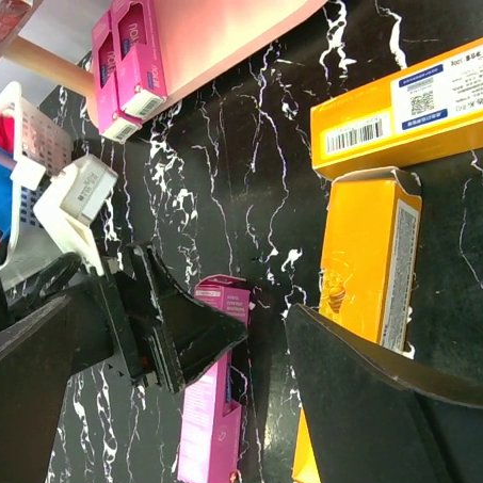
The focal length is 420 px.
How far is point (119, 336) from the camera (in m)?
0.258
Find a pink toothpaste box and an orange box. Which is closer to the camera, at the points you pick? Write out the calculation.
Pink toothpaste box: pixel (142, 91), depth ≈ 41.4 cm
Orange box: pixel (448, 106), depth ≈ 22.8 cm
Comparison: 22.8 < 41.4
Answer: orange box
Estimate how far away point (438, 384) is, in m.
0.077
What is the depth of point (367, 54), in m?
0.311
